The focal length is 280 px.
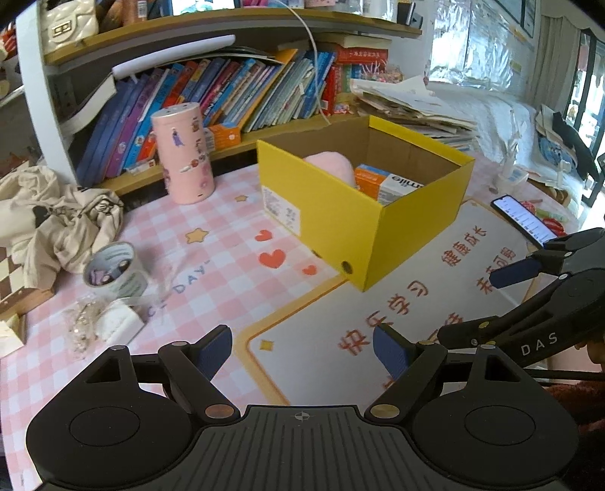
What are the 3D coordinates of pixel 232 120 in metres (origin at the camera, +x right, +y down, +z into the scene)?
(-0.158, -0.311, 0.559)

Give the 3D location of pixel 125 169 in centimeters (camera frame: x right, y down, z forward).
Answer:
(-36.5, -18.7, 47.3)

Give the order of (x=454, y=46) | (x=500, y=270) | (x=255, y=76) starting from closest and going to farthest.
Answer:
1. (x=500, y=270)
2. (x=255, y=76)
3. (x=454, y=46)

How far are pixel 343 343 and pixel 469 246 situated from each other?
265 millimetres

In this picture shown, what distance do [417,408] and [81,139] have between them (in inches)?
24.52

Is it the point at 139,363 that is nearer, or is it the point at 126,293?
the point at 139,363

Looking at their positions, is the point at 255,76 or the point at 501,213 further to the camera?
the point at 255,76

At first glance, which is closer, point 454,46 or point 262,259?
point 262,259

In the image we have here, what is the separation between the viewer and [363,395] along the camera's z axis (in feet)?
0.778

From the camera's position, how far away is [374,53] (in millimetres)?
660

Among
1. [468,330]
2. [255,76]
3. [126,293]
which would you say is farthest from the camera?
[255,76]

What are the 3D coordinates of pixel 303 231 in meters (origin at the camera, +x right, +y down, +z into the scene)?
(0.000, -0.038, 0.371)

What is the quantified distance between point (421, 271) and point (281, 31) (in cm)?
67.0

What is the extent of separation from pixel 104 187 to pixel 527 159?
94.58 inches

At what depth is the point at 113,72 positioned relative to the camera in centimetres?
28.9

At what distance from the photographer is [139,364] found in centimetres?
8.3

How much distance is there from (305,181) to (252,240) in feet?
0.398

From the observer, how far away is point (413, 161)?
43.9cm

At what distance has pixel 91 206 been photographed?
1.175ft

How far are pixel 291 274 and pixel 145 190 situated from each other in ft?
1.277

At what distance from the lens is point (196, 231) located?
1.323 feet

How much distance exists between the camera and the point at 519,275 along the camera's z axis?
20.1 cm

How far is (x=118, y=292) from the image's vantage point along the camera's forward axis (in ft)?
0.916
